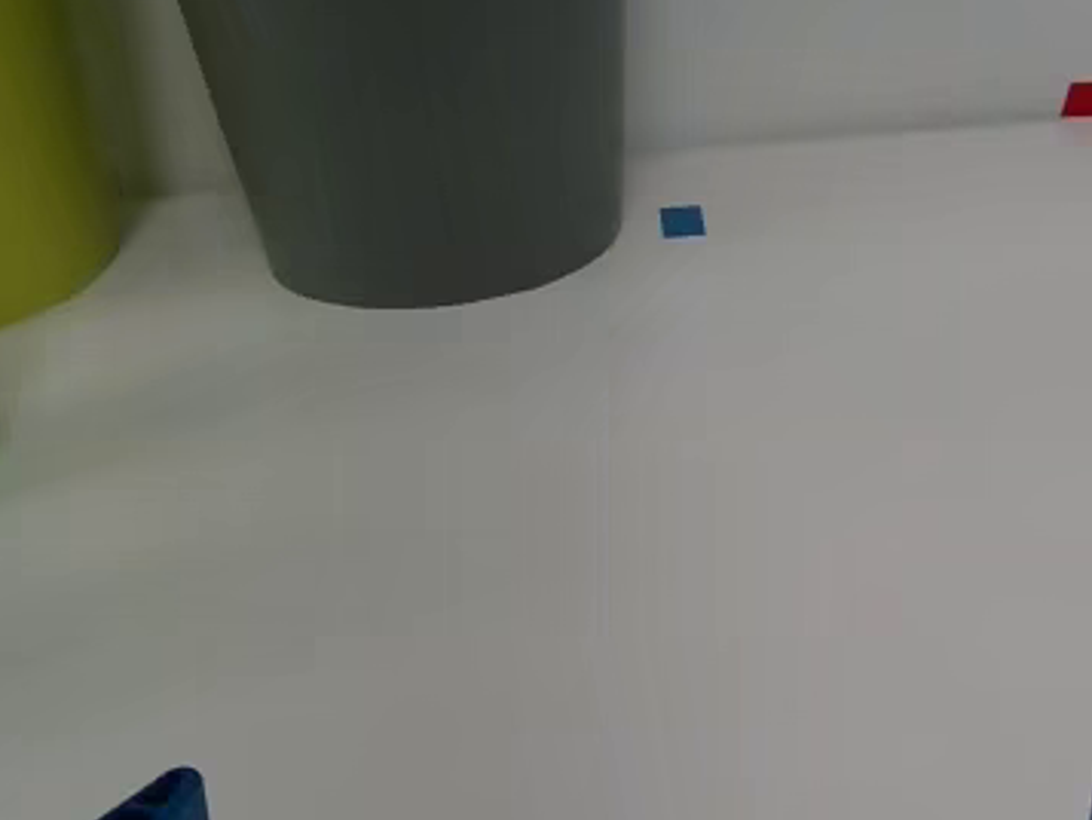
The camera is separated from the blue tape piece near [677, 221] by 21.4 inches.
